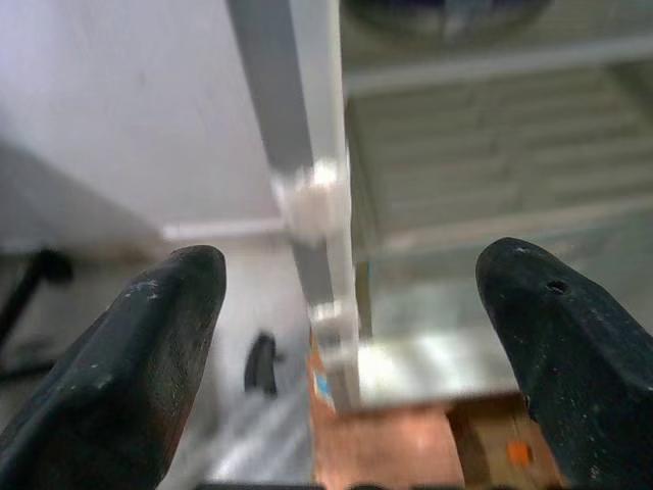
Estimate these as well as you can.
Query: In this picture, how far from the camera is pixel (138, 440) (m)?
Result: 0.063 m.
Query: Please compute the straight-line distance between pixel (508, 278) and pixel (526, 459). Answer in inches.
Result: 27.1 in.
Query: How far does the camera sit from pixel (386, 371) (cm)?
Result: 51.4 cm.
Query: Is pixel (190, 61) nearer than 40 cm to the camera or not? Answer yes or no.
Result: No.
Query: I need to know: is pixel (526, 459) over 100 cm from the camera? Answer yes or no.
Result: No.
